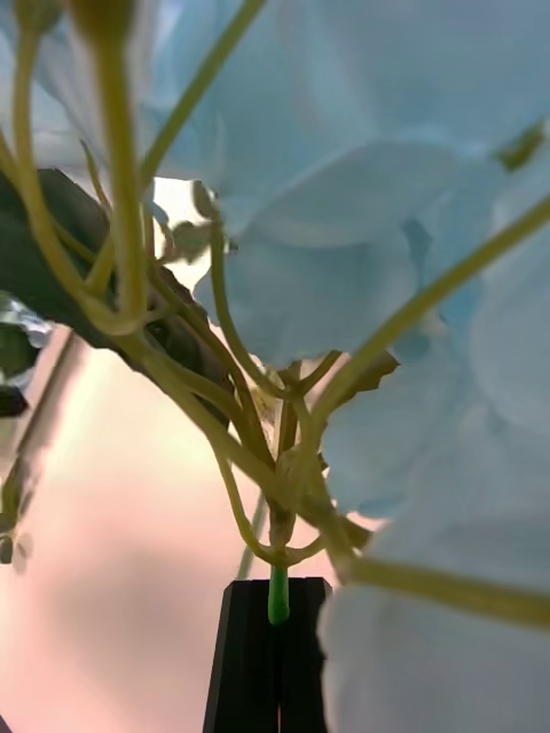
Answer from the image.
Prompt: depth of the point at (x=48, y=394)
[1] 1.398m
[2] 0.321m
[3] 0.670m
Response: [3]

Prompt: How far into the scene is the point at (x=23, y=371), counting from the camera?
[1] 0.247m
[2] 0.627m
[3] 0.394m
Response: [2]

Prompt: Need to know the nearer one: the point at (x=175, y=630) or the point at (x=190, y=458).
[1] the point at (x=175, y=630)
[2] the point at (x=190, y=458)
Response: [1]

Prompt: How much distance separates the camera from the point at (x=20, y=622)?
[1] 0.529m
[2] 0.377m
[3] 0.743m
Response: [1]

